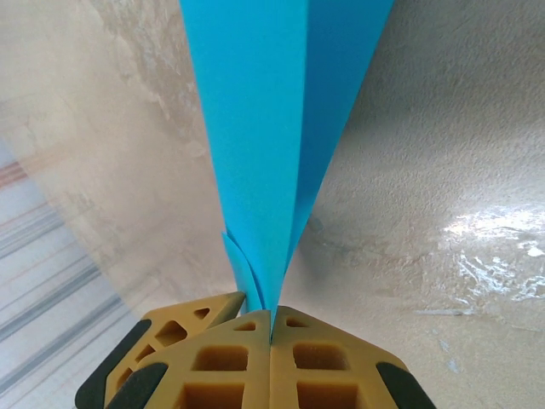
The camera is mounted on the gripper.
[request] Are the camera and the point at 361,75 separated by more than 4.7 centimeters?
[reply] yep
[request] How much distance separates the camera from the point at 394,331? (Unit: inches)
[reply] about 6.3 inches
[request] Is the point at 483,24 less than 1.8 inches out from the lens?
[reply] nope
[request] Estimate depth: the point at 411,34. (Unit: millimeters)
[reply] about 90 millimeters
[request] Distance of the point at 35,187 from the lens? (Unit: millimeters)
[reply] about 576 millimeters
